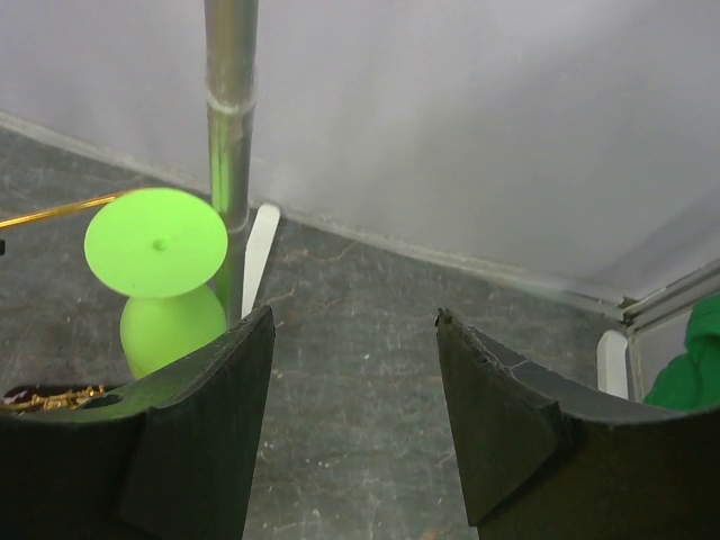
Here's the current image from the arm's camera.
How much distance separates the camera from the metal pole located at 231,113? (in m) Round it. 0.20
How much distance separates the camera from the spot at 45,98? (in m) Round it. 0.53
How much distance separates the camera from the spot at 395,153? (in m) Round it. 0.48
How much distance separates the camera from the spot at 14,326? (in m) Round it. 0.46
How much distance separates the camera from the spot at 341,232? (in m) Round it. 0.61
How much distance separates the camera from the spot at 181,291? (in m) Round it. 0.24
